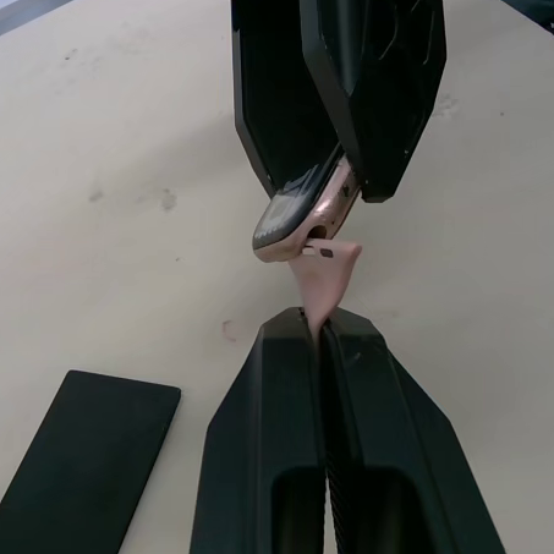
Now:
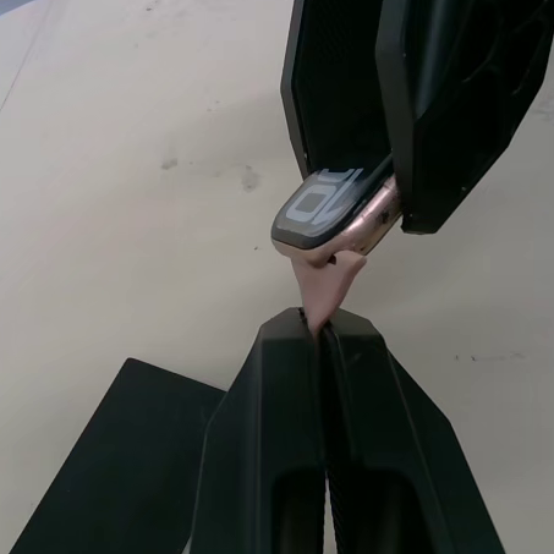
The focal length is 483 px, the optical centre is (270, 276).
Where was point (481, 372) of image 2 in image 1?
hidden
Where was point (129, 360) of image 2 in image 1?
[70, 371]
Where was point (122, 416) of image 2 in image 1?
[67, 419]
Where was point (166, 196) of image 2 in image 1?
[95, 225]
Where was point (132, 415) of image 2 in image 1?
[76, 417]
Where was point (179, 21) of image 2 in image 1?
[97, 67]
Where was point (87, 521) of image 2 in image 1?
[41, 513]
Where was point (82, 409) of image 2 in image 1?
[31, 422]
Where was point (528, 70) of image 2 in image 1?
on the gripper
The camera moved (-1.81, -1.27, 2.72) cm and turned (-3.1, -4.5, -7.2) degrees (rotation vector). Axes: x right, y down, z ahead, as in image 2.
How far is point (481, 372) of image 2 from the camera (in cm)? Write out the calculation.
Same point in image 1: hidden, so can't triangulate
Depth ≈ 14.4 cm
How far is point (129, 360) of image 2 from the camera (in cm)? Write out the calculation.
Same point in image 1: (70, 371)
Lens distortion: small
Corrected for the turn = (70, 371) rotated by (3.1, 4.5, 7.2) degrees = (106, 319)
Disparity in y = 319 − 360 = -41 px
Pixels from centre = 319 − 276 = 43 px
Depth = (focal length × move down − pixels from centre × move ahead) ÷ disparity = (483 × (-1.27) − 43 × 2.72) ÷ (-41) = (-613.41 − 116.96) ÷ (-41) = -730.37 ÷ (-41) = 17.8 cm
